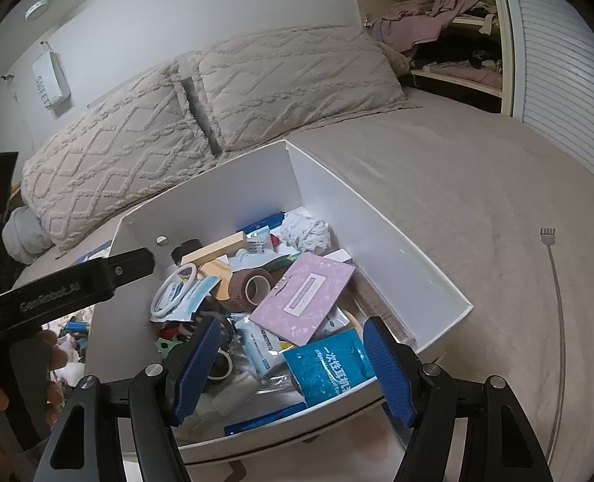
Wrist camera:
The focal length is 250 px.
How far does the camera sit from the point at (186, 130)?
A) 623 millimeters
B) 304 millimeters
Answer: A
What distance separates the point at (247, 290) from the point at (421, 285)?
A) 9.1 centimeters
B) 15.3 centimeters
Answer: B
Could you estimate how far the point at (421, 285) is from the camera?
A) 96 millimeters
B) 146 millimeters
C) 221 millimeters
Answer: B
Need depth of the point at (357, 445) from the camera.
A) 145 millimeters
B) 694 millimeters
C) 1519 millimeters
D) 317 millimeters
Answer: A
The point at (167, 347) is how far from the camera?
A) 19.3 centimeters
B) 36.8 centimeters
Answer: A
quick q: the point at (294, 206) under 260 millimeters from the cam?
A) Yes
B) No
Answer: B
